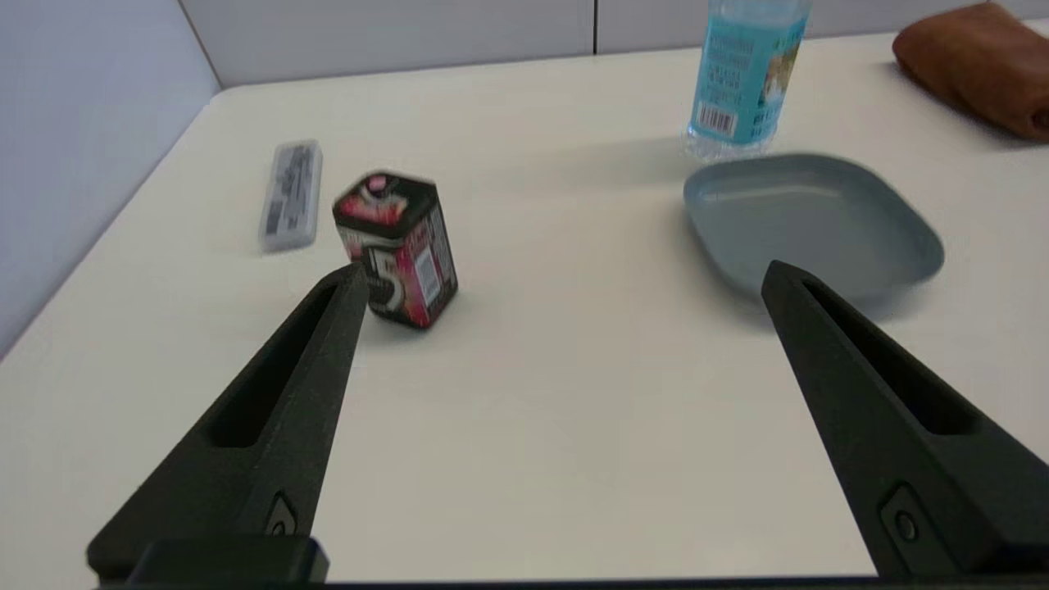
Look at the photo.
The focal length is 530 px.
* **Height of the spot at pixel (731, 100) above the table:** 5.4 cm
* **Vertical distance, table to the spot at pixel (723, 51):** 8.6 cm
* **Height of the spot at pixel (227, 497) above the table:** 17.6 cm
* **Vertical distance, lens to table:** 23.7 cm
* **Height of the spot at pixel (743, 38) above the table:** 9.6 cm
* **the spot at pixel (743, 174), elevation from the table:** 1.7 cm
